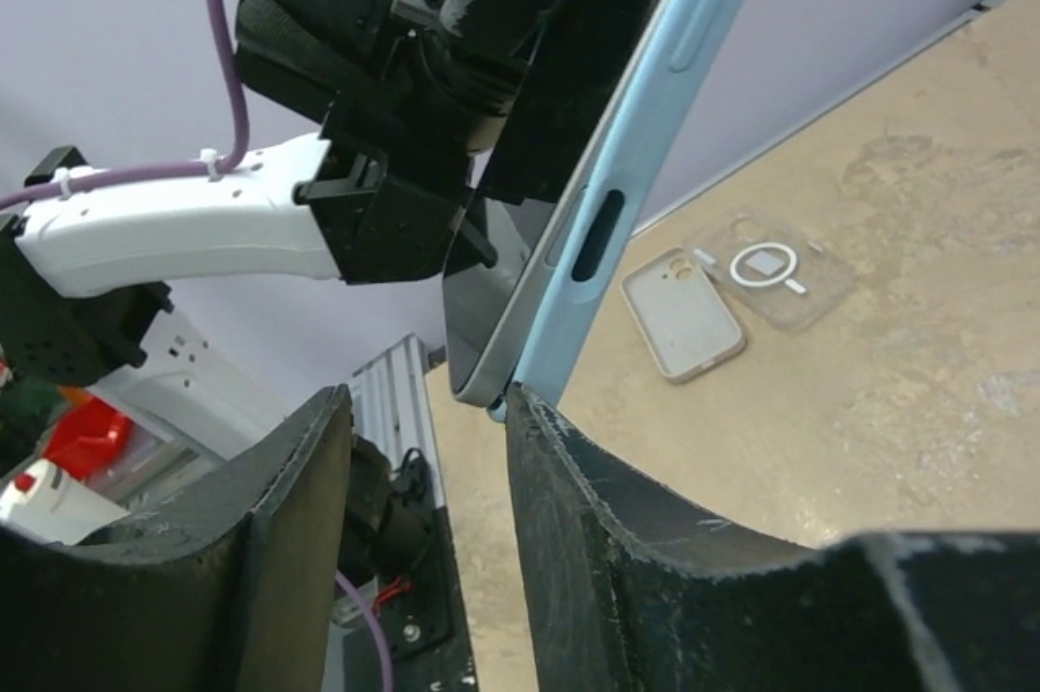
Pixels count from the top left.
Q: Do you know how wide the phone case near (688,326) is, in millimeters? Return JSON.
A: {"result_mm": 77}
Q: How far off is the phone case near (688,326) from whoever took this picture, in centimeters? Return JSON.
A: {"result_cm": 63.8}
